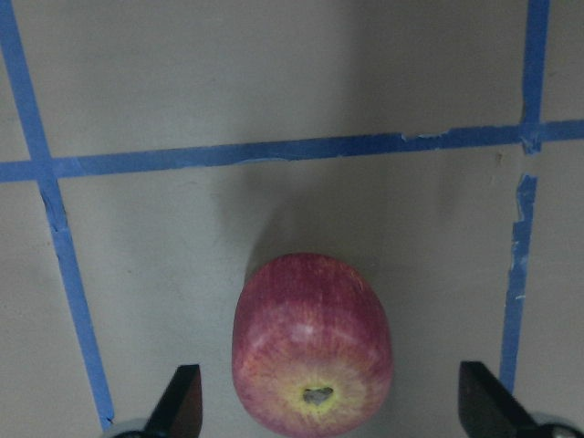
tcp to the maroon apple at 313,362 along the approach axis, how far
Around 0.007 m forward.
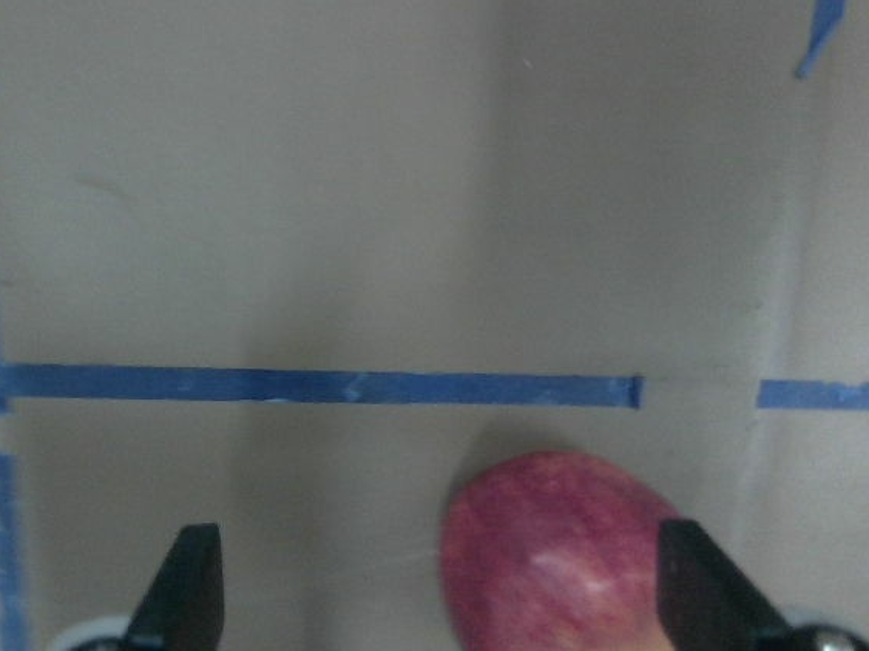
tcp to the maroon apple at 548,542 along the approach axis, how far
Around 0.023 m forward.
